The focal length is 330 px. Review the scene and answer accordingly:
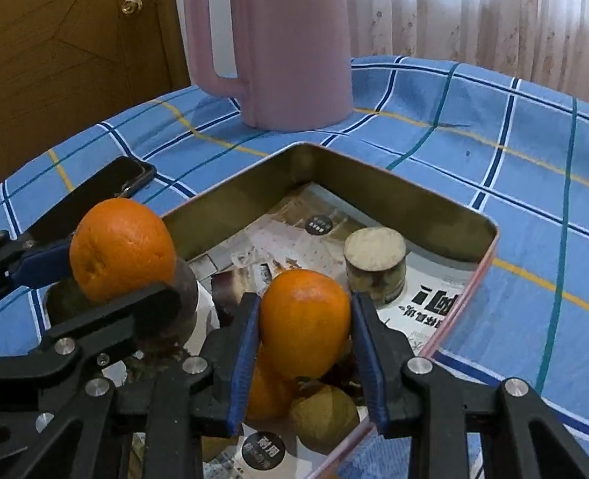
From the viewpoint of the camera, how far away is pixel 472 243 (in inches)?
6.40

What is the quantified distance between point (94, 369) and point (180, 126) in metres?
0.34

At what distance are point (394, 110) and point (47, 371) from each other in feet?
1.28

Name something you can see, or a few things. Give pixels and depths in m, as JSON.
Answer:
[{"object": "tin tray", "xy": [461, 207], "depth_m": 0.157}]

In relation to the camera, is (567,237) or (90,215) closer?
(90,215)

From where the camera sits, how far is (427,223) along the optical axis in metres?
0.18

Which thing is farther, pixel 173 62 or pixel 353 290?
pixel 173 62

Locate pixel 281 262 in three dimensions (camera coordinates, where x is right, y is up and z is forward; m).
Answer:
(-0.008, -0.014, 0.204)

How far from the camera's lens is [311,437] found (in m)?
0.11

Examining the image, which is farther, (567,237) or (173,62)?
(173,62)

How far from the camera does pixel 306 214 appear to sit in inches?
9.17

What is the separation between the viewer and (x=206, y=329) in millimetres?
170

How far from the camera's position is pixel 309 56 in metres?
0.30

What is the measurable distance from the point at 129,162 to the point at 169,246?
246 mm

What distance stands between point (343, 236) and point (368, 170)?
47 millimetres

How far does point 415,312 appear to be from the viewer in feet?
0.54

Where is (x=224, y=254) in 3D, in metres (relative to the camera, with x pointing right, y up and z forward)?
(-0.046, -0.010, 0.214)

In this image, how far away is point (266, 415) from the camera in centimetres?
12.2
